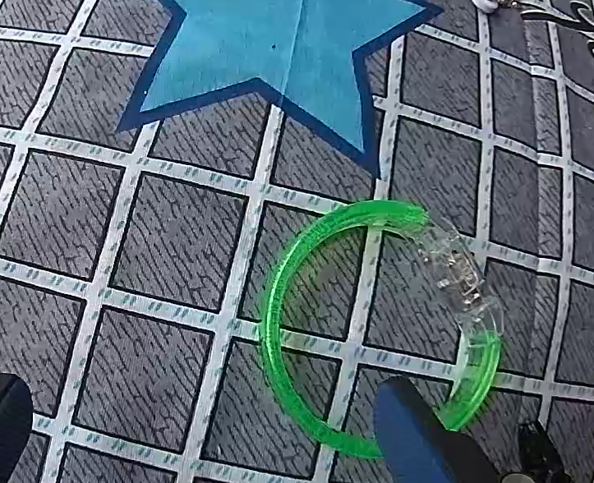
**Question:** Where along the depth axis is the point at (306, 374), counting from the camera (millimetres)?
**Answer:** The depth is 148 millimetres.

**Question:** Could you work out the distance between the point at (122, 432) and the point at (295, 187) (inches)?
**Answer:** Around 4 inches, point to point.

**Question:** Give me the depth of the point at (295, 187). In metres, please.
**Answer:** 0.16 metres from the camera.

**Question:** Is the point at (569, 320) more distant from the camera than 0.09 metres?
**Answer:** yes

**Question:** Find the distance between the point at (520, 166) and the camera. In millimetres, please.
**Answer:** 182 millimetres, roughly.

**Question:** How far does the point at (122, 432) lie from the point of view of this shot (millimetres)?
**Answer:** 134 millimetres.

